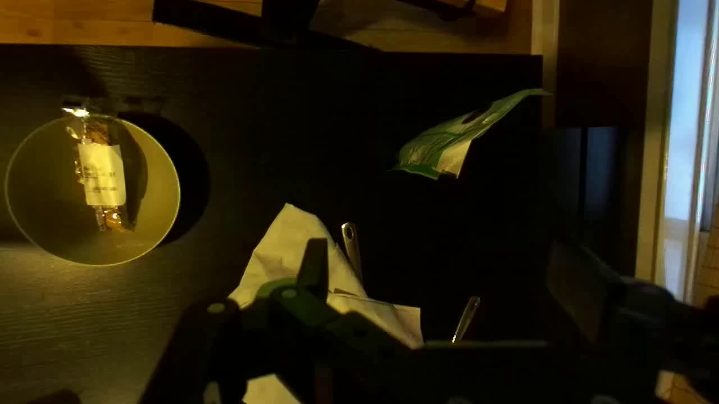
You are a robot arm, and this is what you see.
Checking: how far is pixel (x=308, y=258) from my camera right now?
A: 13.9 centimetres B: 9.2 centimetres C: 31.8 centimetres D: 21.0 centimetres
A
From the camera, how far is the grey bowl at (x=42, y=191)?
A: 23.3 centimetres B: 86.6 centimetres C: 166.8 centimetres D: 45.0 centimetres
D
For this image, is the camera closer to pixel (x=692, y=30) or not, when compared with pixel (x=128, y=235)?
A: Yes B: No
B
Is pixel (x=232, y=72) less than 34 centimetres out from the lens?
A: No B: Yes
A
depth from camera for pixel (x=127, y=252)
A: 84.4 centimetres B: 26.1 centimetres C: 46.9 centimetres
C
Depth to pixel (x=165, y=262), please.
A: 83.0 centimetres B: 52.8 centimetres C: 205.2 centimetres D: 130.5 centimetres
B
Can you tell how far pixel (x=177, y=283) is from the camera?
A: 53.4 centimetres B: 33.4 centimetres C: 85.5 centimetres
A
